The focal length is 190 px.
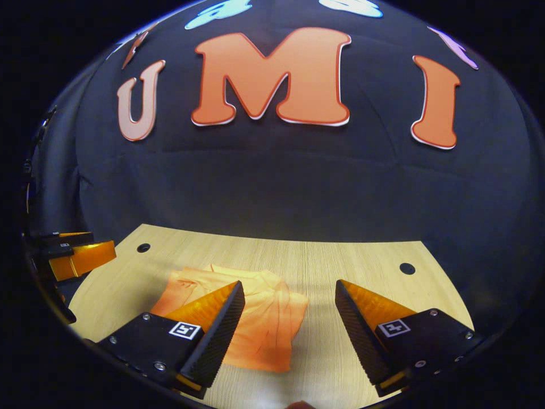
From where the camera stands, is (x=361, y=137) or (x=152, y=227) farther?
(x=152, y=227)

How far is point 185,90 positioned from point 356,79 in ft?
1.293

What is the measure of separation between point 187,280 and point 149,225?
0.407m

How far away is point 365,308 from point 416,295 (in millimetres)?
370

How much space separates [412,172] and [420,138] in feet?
0.342

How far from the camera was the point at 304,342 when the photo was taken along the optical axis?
0.743 ft

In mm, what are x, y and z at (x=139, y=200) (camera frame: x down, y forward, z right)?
(-22, 552, -504)

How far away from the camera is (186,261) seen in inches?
17.55

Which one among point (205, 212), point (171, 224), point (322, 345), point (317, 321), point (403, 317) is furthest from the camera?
point (171, 224)

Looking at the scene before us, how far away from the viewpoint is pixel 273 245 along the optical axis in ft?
1.716

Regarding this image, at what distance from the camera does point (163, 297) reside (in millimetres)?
301

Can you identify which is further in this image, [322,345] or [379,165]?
[379,165]

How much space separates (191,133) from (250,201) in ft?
0.842

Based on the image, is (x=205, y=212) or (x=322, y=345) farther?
(x=205, y=212)

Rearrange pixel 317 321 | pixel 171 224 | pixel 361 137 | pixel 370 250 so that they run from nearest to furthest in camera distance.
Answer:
pixel 317 321 < pixel 361 137 < pixel 370 250 < pixel 171 224

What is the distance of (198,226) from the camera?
1.865 ft

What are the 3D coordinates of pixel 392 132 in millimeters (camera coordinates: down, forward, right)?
(-186, 312, 263)

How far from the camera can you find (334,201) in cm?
44.0

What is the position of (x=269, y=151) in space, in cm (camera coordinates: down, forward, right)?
(-13.4, 39.5, -0.8)

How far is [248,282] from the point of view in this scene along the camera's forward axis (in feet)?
1.219

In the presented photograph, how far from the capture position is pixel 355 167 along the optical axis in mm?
380

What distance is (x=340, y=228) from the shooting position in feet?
1.587

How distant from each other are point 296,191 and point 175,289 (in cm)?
39.9
